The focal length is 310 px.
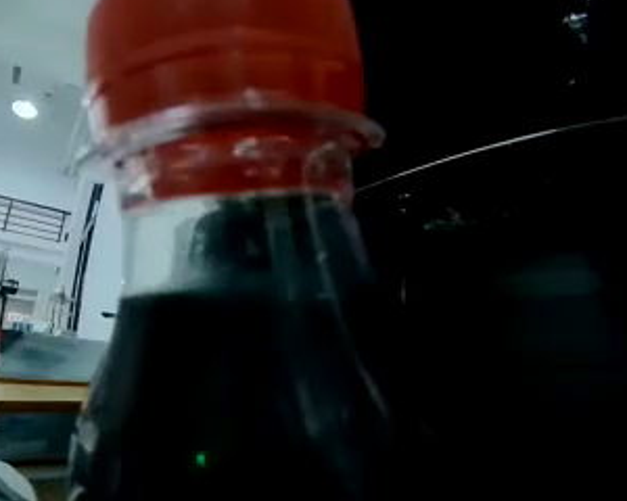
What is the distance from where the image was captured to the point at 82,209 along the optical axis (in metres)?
5.777

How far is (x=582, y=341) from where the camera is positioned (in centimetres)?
26.4

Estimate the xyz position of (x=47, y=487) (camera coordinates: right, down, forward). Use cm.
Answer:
(-61.4, 49.7, 43.5)

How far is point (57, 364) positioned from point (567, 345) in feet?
3.437

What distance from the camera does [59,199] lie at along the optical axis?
18.892ft

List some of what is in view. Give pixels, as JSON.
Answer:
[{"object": "bottle", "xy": [224, 403]}]

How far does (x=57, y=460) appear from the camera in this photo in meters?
0.551

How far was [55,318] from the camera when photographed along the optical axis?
14.879 ft

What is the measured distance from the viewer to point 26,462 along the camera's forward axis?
49.3 cm

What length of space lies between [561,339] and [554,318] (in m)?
0.023

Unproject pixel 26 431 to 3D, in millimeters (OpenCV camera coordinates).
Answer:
(-735, 408, 524)

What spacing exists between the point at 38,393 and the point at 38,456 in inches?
11.09

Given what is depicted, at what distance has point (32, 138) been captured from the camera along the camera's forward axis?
5035 millimetres

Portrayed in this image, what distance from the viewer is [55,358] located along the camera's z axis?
659mm
